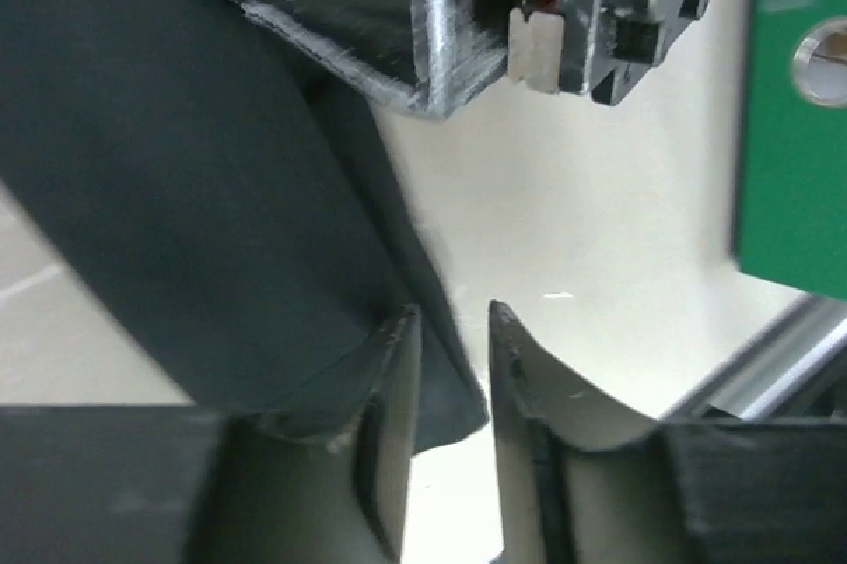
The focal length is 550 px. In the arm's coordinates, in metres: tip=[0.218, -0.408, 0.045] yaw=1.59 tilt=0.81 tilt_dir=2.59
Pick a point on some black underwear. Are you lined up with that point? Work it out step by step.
Black underwear: pixel (177, 189)
Going straight down, the gripper lands at: (407, 289)
Gap right in the picture ≈ -0.063 m
Gap up in the picture ≈ 0.036 m
Picture right, in the arm's axes = (cos(yaw), sin(yaw)) = (cos(1.59), sin(1.59)) = (-0.019, 1.000)
Picture up, in the arm's axes = (-sin(yaw), cos(yaw)) = (-1.000, -0.019)
Move = gap right × picture right + gap up × picture up = -0.063 × (-0.019, 1.000) + 0.036 × (-1.000, -0.019) = (-0.035, -0.064) m
Goal = tip + move = (0.218, -0.408) + (-0.035, -0.064) = (0.183, -0.472) m
Length of the move = √((-0.035)² + (-0.064)²) = 0.073 m
Lined up (within 0.02 m)? 0.073 ≥ 0.02, so no
